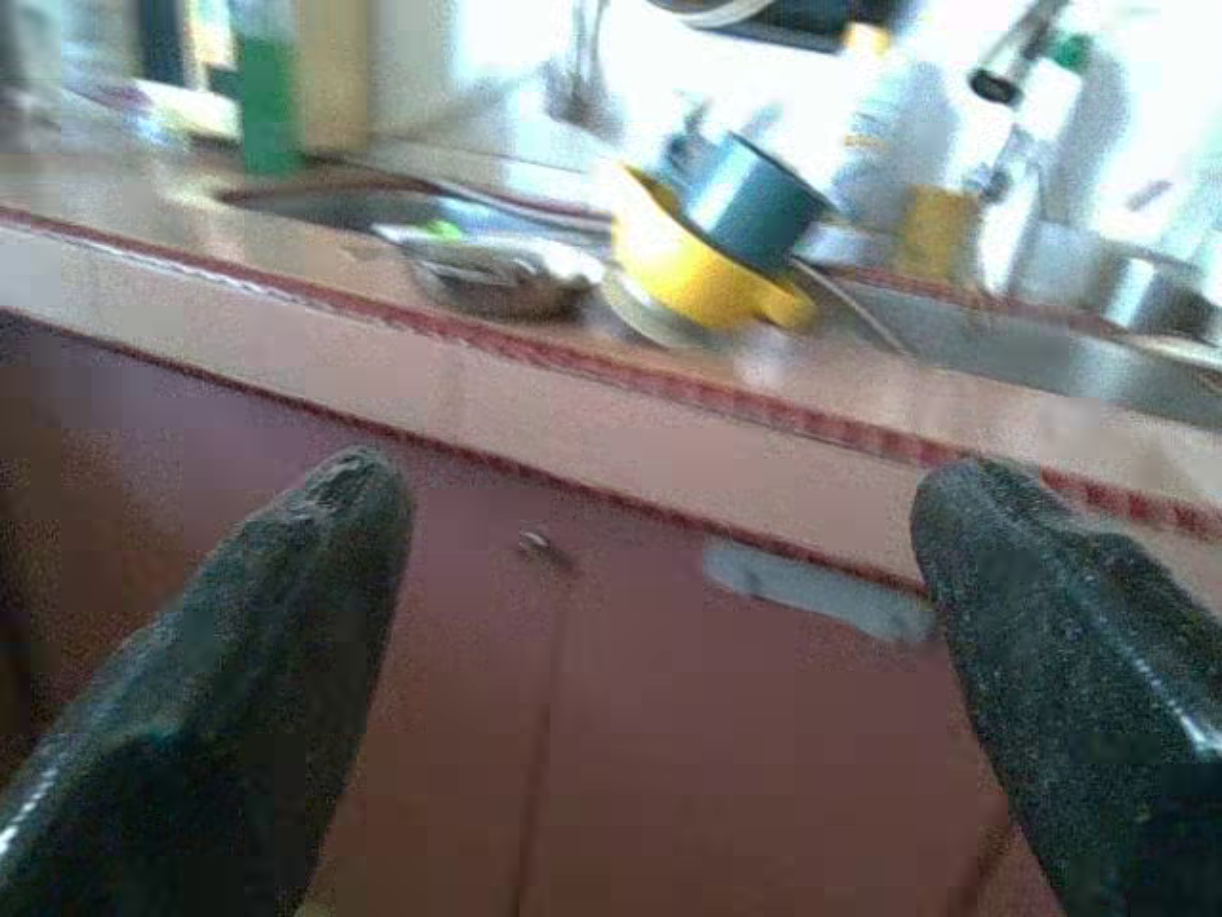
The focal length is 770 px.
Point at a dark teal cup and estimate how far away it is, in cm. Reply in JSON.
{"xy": [745, 201], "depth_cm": 41.0}
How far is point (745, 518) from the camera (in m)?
0.409
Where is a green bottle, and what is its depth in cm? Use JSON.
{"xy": [277, 113], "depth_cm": 77.3}
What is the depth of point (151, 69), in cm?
88.4
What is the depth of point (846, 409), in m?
0.395
